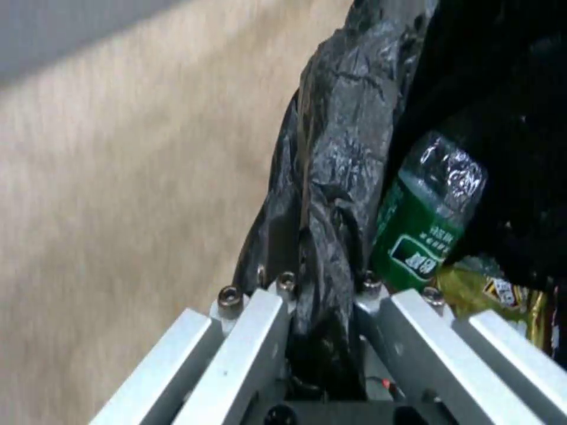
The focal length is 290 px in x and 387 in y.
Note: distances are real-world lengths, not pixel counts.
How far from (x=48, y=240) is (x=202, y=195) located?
0.565 feet

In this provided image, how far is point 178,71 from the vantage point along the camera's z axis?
0.423m

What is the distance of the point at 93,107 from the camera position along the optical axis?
0.371 m

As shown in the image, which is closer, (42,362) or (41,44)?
(42,362)

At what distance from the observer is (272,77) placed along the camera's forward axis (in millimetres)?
472

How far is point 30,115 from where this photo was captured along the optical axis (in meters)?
0.346

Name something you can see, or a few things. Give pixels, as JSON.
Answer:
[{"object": "black liner bag", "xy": [331, 195]}]

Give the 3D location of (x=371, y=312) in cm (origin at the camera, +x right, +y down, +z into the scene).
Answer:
(2.9, 2.5, 9.5)

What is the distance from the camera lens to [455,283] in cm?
21.9

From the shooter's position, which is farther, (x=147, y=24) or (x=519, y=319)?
(x=147, y=24)

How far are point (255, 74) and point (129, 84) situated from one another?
0.184 meters

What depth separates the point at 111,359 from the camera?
301mm

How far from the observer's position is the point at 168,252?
0.348 meters

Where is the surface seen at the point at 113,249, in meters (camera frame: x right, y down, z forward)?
(-0.198, 0.032, 0.331)

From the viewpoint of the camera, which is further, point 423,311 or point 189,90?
point 189,90

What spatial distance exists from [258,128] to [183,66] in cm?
13.1

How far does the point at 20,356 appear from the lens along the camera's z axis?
0.281 meters

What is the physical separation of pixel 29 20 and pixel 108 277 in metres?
0.248
